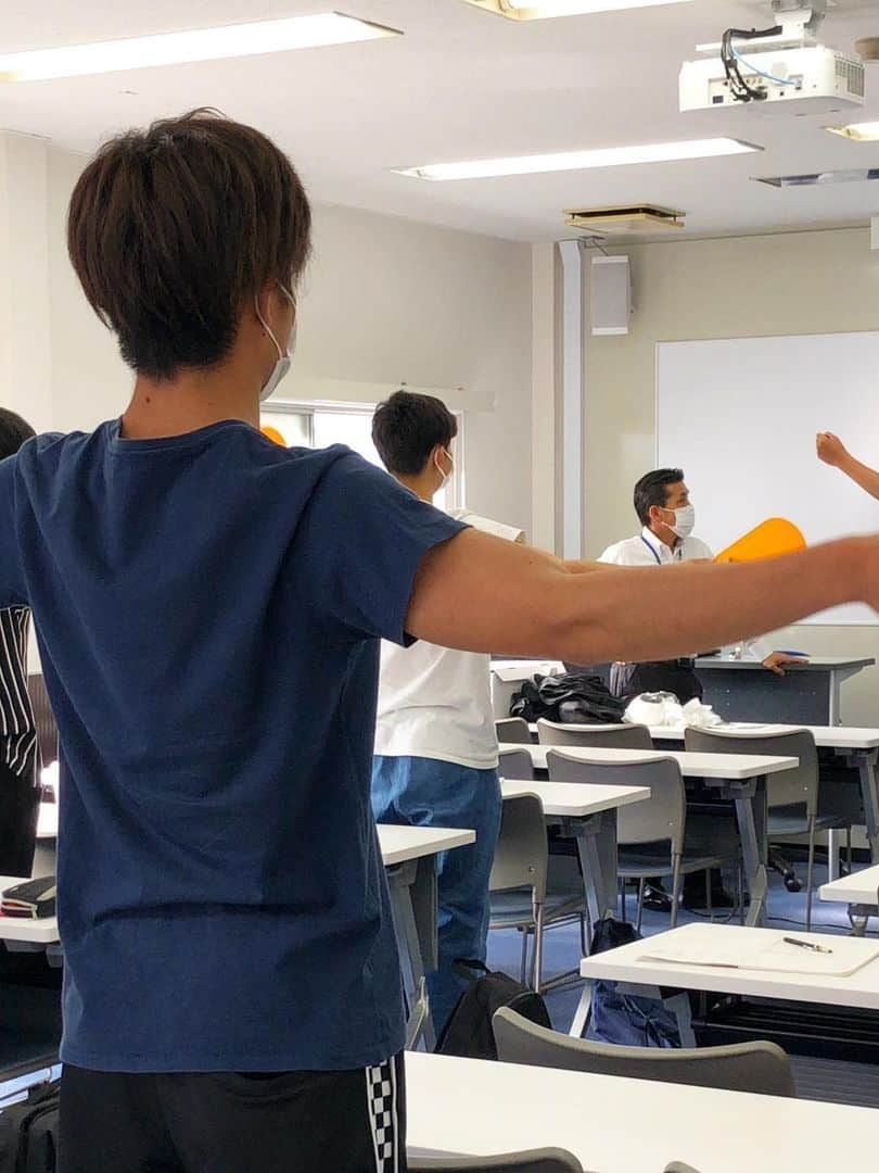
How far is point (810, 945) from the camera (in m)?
2.953
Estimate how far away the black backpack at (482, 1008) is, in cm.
276.4
